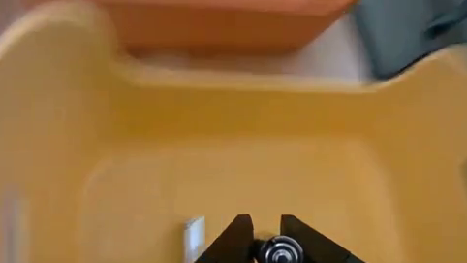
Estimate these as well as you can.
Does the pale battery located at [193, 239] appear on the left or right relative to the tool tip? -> Left
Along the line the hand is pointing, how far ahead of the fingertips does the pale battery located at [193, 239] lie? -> 4.1cm
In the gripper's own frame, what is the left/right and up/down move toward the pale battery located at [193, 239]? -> 3.3cm left, 2.9cm down
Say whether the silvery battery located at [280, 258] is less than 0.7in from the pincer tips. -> Nope
